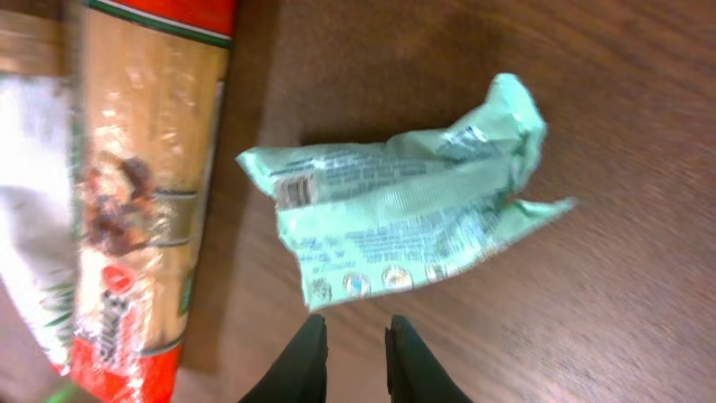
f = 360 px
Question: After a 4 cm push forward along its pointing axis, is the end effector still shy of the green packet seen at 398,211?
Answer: yes

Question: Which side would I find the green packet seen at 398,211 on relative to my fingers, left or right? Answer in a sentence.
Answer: The side of the gripper that the green packet seen at 398,211 is on is the right.

